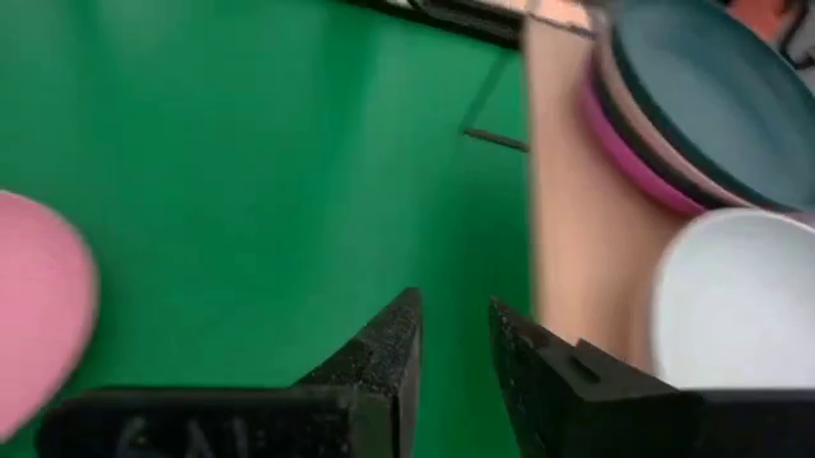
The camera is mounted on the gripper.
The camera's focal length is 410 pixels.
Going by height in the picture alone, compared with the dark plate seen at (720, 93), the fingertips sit lower.
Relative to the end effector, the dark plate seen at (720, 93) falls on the right.
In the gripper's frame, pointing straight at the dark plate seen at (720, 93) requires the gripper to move up.
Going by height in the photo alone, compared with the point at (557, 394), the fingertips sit higher.
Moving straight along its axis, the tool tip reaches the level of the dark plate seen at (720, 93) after 210mm.
